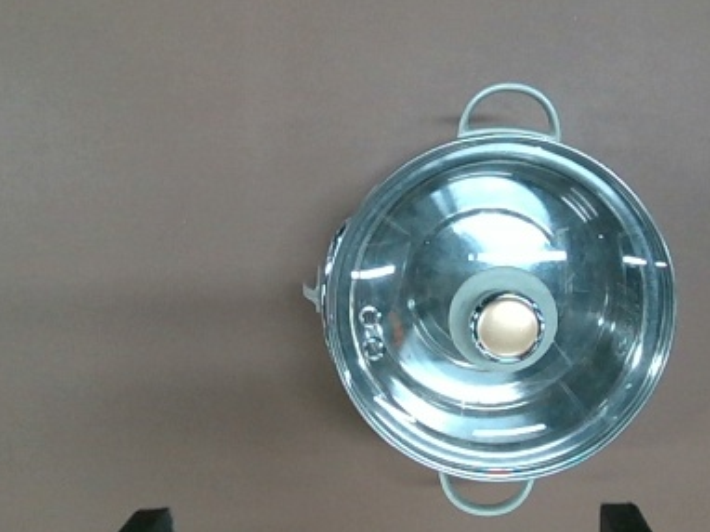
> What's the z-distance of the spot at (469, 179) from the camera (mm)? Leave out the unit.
546
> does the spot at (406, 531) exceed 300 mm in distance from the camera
yes
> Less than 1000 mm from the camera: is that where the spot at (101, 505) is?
yes
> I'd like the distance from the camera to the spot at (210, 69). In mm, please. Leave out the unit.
622
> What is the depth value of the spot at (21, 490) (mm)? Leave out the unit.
683
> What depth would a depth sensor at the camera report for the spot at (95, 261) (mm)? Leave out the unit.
652
